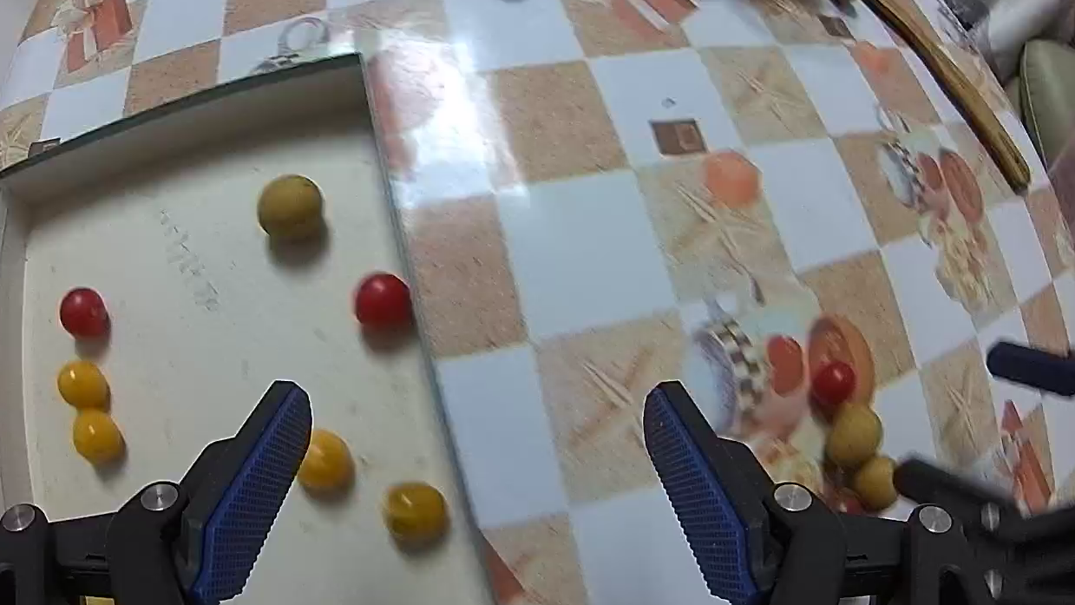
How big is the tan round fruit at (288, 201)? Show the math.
Real size ≈ 2.5 cm
Endpoints: (288, 174), (290, 239)
Apparent size = √((290 - 288)² + (239 - 174)²) = 65 px
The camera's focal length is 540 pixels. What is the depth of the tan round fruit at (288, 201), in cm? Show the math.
Distance from the camera = focal length · real size / apparent size = 540 · 2.5 / 65 = 20.8 cm
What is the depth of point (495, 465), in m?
0.186
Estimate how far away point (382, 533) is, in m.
0.173
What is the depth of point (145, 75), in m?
0.255
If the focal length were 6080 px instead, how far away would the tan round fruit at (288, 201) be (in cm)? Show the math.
Distance from the camera = focal length · real size / apparent size = 6080 · 2.5 / 65 = 233.8 cm
